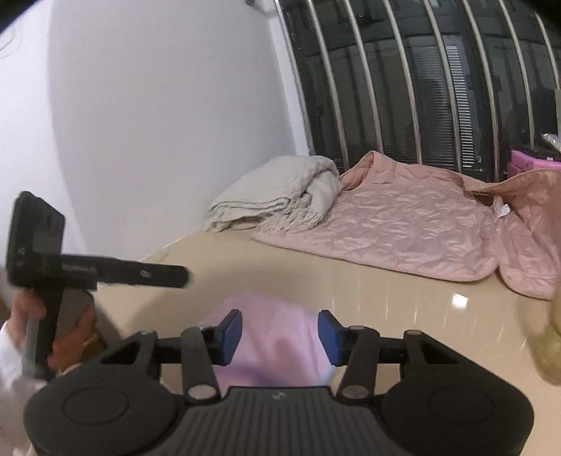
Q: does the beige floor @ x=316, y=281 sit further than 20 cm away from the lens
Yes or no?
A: yes
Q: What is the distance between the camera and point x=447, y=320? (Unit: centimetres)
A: From the viewpoint of this photo, point x=447, y=320 is 23.7 cm away.
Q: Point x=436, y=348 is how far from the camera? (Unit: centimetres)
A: Point x=436, y=348 sits 7.3 cm from the camera.
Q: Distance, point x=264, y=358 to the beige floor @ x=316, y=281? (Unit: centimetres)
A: The real-world distance between point x=264, y=358 and the beige floor @ x=316, y=281 is approximately 15.6 cm.
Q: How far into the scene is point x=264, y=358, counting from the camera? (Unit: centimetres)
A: The estimated depth of point x=264, y=358 from the camera is 25.0 cm.
